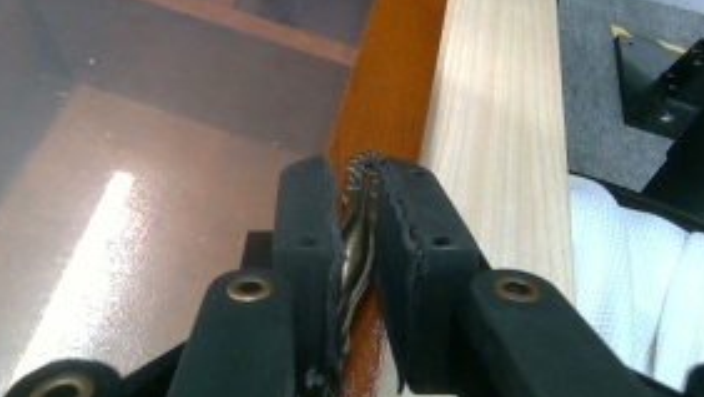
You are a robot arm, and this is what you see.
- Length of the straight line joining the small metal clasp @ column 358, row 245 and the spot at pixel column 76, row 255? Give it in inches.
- approximately 3.5in
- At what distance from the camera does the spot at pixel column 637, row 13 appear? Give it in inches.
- approximately 64.4in
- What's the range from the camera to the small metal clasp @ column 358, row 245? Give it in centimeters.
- approximately 10.5cm
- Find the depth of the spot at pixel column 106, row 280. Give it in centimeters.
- approximately 14.5cm
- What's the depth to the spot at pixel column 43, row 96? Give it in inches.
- approximately 6.7in
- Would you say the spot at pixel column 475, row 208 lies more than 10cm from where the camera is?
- yes
